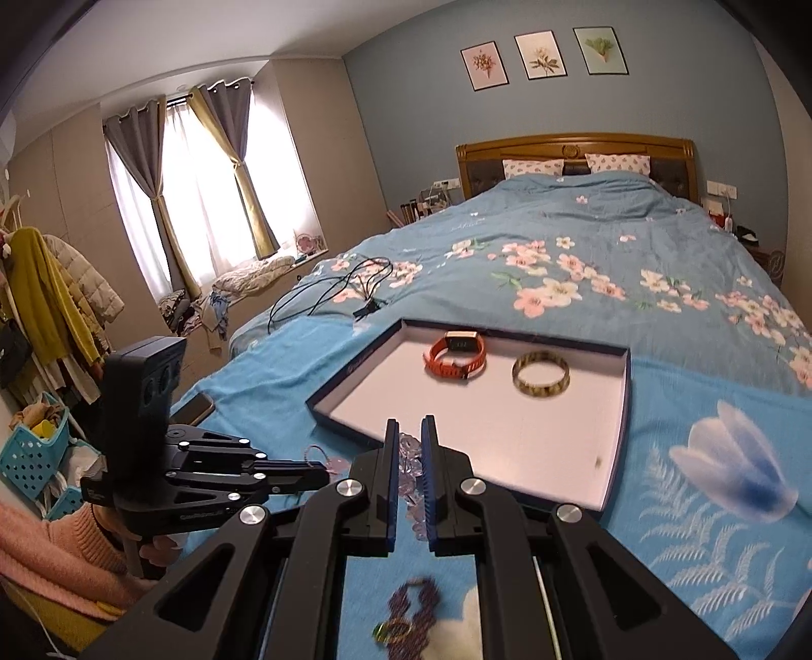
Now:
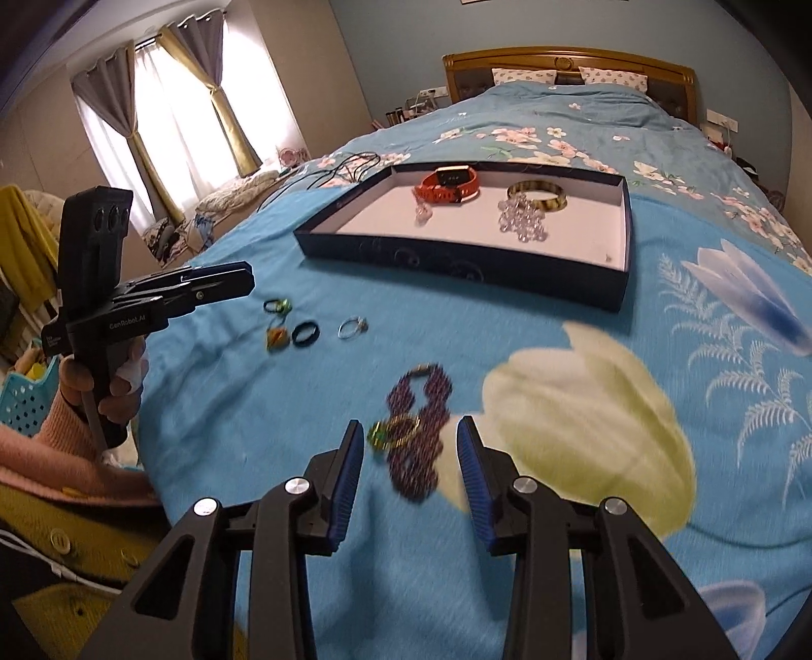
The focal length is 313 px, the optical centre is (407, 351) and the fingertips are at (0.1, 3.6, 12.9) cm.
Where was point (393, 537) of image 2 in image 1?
out of view
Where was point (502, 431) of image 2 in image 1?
[474, 635]
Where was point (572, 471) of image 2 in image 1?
out of view
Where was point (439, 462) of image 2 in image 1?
[424, 652]
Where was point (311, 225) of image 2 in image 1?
[322, 394]
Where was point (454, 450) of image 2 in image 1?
[437, 644]
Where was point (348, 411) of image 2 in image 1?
[357, 605]
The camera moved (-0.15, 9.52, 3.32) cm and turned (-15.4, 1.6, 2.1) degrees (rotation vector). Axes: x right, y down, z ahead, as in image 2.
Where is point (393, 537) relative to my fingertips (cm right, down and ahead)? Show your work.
In image 1: out of view, so can't triangulate
Depth by eye ≈ 11.7 cm
Right of the camera ≈ -0.6 cm
Down from the camera ≈ 8.0 cm
Offset = (right, down, depth) − fingertips = (-0.6, 8.0, 11.7) − (0.1, 3.6, 12.9) = (-0.7, 4.4, -1.2) cm
Between the fingers? no
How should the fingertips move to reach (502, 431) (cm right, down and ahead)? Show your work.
In image 1: (474, 635)
Lens distortion: too large to triangulate
Depth by eye ≈ 13.8 cm
Right of the camera ≈ 4.4 cm
Down from the camera ≈ 3.7 cm
Offset = (right, down, depth) − fingertips = (4.4, 3.7, 13.8) − (0.1, 3.6, 12.9) = (4.3, 0.1, 0.9) cm
Between the fingers? maybe
